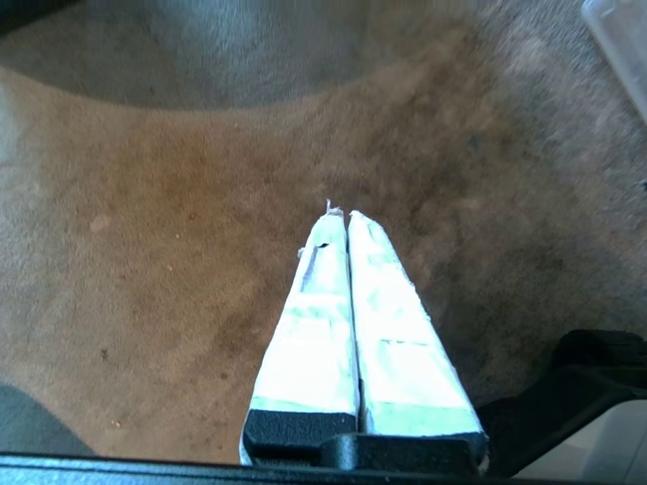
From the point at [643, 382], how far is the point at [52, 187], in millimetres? The point at [643, 382] and the point at [52, 187] are 666 millimetres apart.
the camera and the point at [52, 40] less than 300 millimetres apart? no
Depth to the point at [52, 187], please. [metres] From the viewpoint of this photo, the point at [52, 187] is 0.557 metres away.
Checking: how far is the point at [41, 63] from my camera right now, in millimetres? The distance from the camera to the point at [41, 63] is 554 millimetres.
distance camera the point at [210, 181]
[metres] Measured from the camera, the point at [210, 181] is 0.563 metres away.
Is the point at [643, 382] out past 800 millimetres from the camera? no
